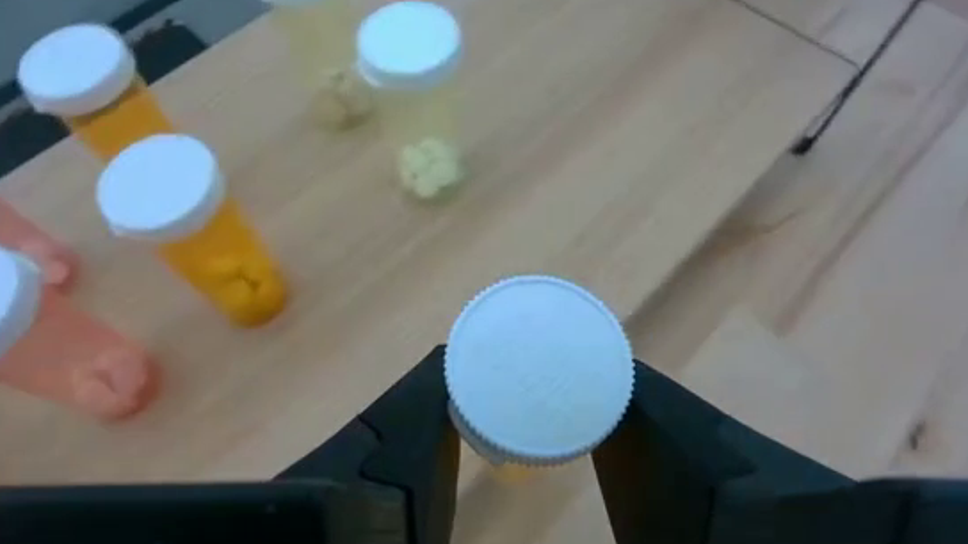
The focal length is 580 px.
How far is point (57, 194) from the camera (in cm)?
20.4
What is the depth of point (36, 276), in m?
0.12
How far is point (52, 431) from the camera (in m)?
0.17
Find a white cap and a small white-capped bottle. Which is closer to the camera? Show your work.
White cap: at (538, 347), depth ~ 8.2 cm
Small white-capped bottle: at (411, 32), depth ~ 14.6 cm
Comparison: 8.2 < 14.6
Answer: white cap
